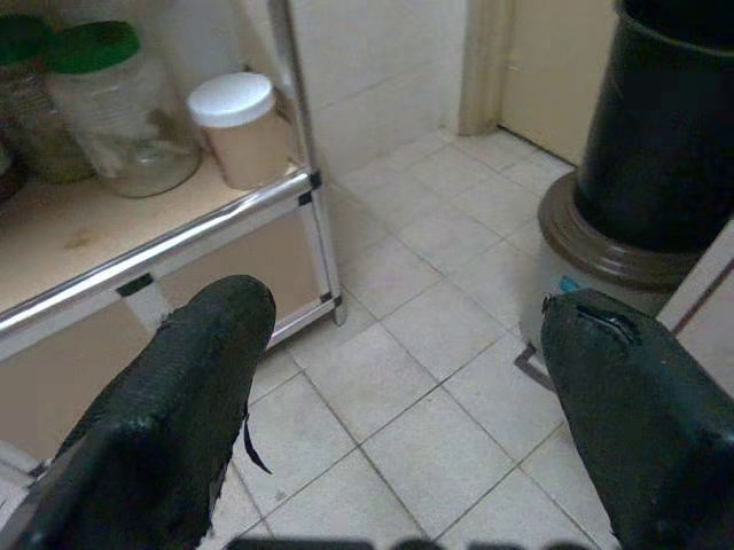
Can you tell how far the white-lidded tub seen at 237,132 is from the camera? 0.608 metres
Tell me the distance from the viewpoint to the green-lidded jar seen at 116,108. 0.592 metres
Compared with the spot at pixel 623,379, is the spot at pixel 383,267 closer to the camera? Nope
What's the depth of the spot at pixel 350,382 in this frame? 0.884 metres
which of the spot at pixel 187,186 and the spot at pixel 624,406 does the camera see from farther away The spot at pixel 187,186
Tell me the distance from the viewpoint to the spot at pixel 674,323. 0.487 metres
